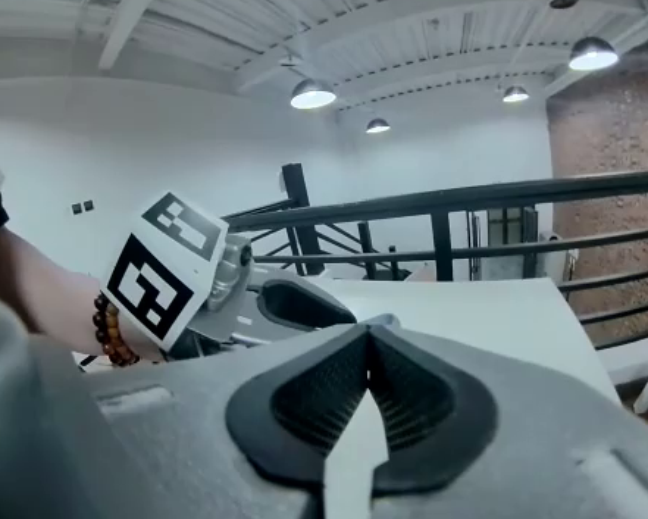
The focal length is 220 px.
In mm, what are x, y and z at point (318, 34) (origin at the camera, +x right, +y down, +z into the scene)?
(-212, -2632, 1862)

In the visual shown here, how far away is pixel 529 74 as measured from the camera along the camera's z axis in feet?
8.471

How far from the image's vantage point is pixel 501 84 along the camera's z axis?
296.8cm

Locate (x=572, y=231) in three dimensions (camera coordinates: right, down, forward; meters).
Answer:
(5.702, -0.336, 3.232)

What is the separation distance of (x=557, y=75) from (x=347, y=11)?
16.729 feet

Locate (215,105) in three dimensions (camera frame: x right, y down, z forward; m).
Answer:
(-1.731, -2.175, 2.750)

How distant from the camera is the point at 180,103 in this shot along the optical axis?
7.735 ft

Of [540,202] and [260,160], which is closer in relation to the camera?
[540,202]

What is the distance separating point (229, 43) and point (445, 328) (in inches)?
140.22

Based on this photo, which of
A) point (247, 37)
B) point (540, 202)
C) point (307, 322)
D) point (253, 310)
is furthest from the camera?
point (247, 37)

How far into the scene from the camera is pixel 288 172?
2.227 m

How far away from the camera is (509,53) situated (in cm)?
190.5

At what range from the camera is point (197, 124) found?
264.1 centimetres

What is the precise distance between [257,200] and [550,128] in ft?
23.432

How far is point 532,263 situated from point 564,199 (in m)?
6.848

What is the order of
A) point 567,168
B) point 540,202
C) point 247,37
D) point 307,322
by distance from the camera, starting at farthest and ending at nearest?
point 567,168, point 247,37, point 540,202, point 307,322

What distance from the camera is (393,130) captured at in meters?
4.844

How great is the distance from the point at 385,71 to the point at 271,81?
2190 mm

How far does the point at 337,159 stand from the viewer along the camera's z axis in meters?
5.567

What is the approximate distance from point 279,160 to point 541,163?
6.140 m

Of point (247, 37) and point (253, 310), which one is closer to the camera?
point (253, 310)

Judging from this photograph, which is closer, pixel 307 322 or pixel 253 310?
pixel 253 310

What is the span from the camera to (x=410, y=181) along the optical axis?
523.2 cm
